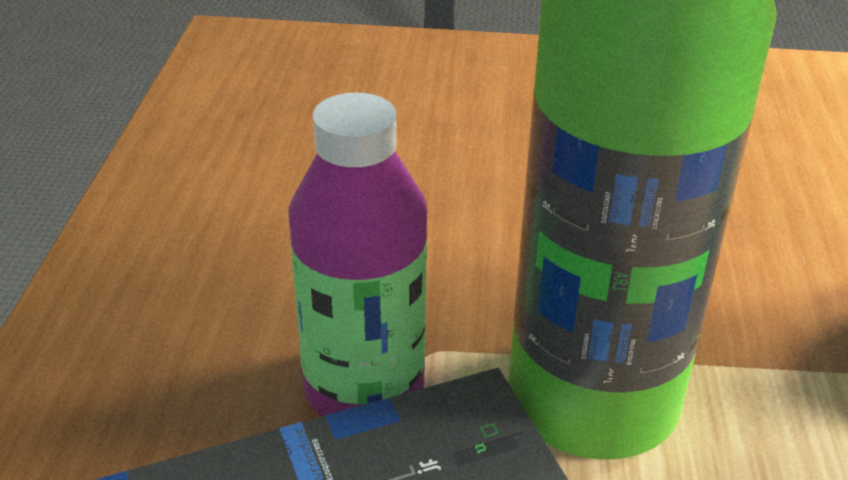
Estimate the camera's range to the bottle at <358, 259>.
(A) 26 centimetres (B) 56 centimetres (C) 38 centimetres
(C)

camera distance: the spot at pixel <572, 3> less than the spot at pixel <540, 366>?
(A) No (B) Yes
(B)

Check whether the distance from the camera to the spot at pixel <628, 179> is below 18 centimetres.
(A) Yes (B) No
(B)

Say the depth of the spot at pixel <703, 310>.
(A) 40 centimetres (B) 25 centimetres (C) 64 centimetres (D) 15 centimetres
(A)

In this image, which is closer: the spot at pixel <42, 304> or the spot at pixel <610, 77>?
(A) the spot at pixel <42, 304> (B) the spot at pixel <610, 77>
(B)

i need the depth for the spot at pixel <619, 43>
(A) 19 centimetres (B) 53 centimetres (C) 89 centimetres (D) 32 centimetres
(D)

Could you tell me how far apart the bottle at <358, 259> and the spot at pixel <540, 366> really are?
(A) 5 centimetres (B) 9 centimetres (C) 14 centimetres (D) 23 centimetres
(B)

